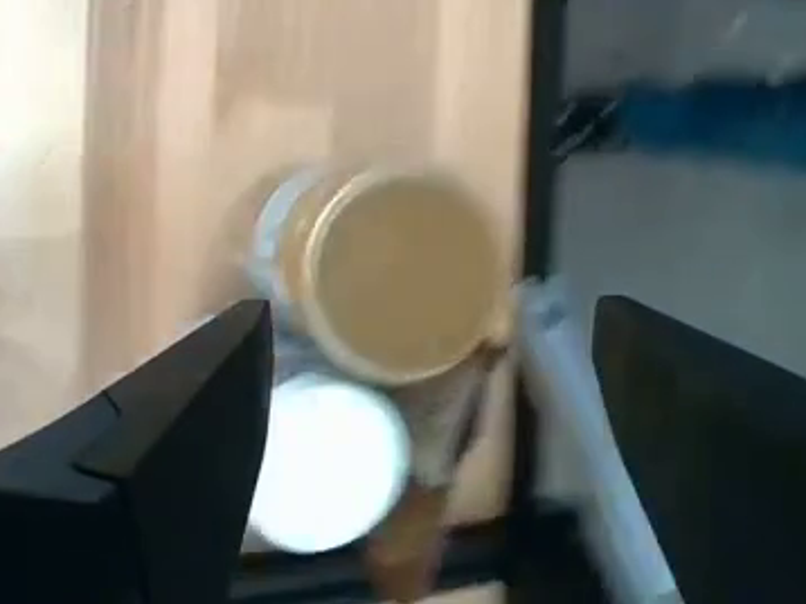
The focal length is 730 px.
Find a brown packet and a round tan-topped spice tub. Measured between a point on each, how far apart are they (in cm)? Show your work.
Brown packet: at (437, 404), depth ~ 19.7 cm
Round tan-topped spice tub: at (379, 267), depth ~ 18.6 cm
Offset across the image ~ 4.1 cm
Depth offset = 19.7 - 18.6 = 1.1 cm
Distance = sqrt(offset across the image**2 + depth offset**2) = sqrt(4.1**2 + 1.1**2) = 4.2 cm
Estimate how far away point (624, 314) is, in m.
0.095
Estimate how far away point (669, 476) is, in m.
0.084
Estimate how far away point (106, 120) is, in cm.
26.5
